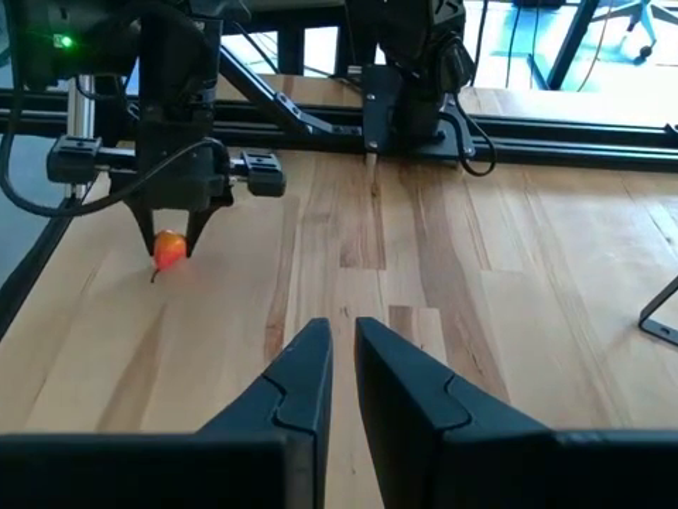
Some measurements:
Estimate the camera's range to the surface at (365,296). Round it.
0.41 m
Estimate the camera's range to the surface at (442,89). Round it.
0.49 m
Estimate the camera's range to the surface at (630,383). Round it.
0.37 m
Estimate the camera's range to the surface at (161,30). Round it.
0.29 m
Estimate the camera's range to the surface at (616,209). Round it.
0.52 m
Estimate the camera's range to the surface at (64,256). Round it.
0.41 m
